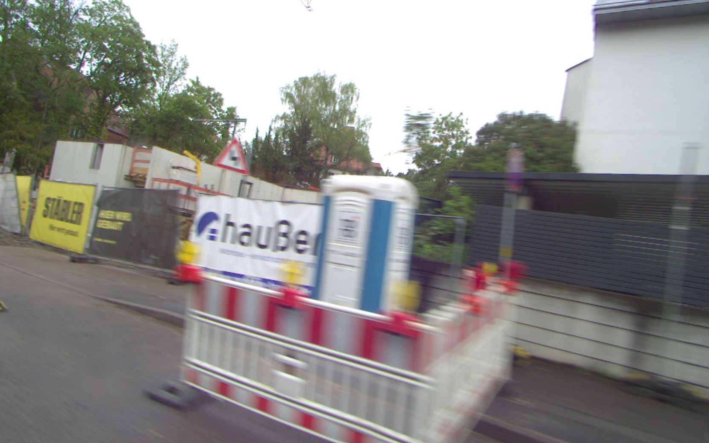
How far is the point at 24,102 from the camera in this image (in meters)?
31.1

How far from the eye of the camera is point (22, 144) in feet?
90.3

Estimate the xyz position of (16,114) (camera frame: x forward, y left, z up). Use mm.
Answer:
(26556, 21824, 6528)

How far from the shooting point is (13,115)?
27.1m

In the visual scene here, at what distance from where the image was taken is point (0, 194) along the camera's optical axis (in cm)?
1310

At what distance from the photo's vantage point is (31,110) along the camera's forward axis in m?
28.7

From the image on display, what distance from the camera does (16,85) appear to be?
1032 inches

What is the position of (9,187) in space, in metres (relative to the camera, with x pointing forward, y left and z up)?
(12.56, 10.63, 0.97)

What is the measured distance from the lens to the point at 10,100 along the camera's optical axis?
2663cm

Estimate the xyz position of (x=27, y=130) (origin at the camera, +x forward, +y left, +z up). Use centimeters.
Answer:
(2663, 2119, 553)

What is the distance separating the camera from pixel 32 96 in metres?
28.0

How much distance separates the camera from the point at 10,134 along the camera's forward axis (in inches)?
1030
